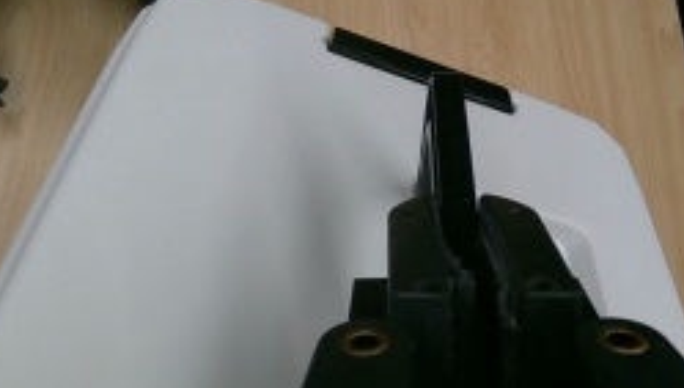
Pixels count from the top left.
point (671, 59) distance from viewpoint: 467 mm
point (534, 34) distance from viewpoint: 429 mm
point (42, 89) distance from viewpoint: 316 mm
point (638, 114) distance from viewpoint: 436 mm
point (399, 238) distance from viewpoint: 93 mm
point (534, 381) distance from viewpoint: 74 mm
